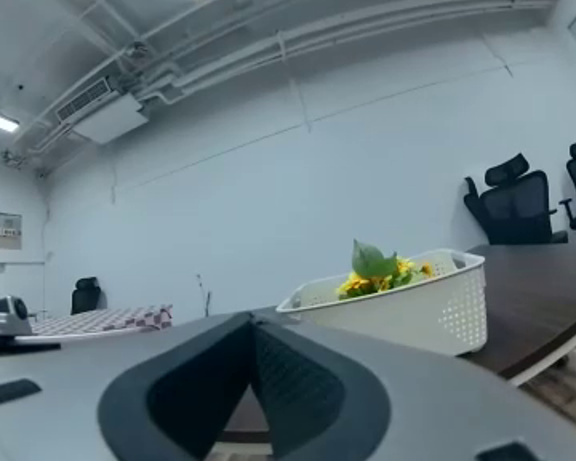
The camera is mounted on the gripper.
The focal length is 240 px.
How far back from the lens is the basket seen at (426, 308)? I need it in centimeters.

34.4 centimeters.

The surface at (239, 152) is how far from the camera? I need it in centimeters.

234.0 centimeters.

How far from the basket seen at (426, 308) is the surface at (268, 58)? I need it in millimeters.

2334 millimeters.

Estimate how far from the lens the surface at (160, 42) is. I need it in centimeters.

198.2 centimeters.

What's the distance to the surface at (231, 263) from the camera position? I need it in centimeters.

230.7 centimeters.

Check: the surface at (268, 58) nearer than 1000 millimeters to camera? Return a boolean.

False

